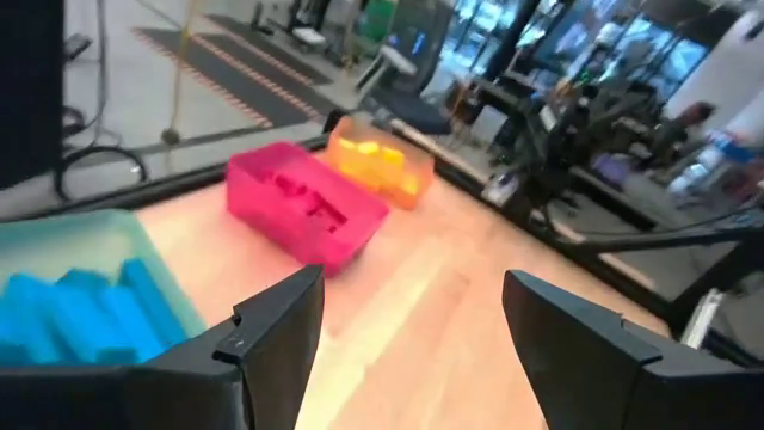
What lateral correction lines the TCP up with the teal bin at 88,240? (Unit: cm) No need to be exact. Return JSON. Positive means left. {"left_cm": 26}
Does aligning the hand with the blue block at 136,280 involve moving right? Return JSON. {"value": false}
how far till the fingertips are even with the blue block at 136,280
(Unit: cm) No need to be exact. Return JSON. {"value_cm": 17}
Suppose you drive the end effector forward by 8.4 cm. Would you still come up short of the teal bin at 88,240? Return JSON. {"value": true}
